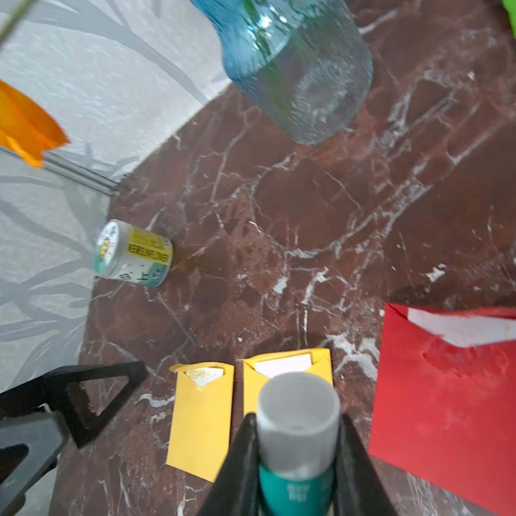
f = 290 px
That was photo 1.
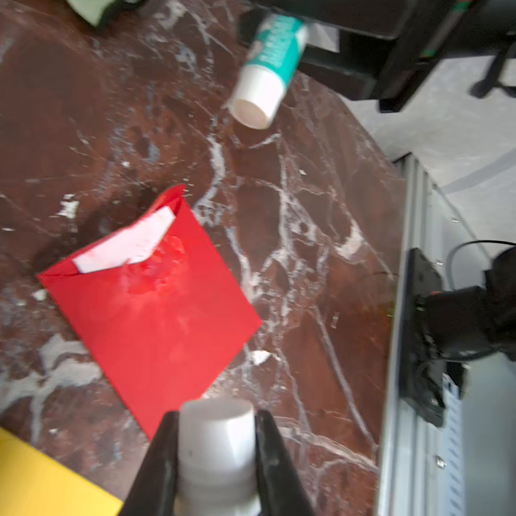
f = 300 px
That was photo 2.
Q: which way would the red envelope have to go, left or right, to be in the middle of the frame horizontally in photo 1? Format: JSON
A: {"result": "left"}
